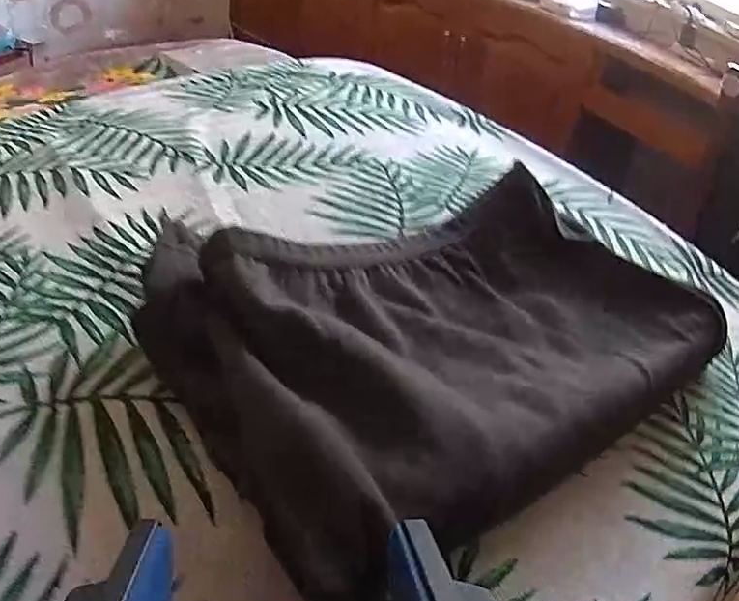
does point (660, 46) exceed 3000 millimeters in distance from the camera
no
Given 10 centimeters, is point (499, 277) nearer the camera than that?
no
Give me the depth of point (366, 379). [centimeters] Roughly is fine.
16
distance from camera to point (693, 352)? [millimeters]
223
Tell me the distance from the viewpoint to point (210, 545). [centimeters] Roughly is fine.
15
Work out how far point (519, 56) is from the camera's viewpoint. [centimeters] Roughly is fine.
137
